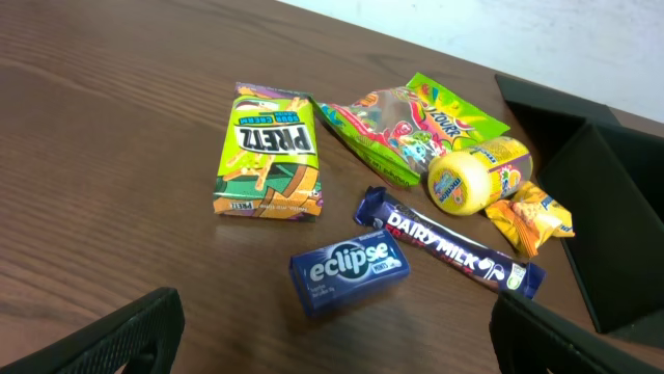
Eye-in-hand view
Measured sideways from the fingers, the position of the small yellow packet is 16.3 cm right.
The along-axis distance from the fingertips to the small yellow packet works out to 16.6 cm.
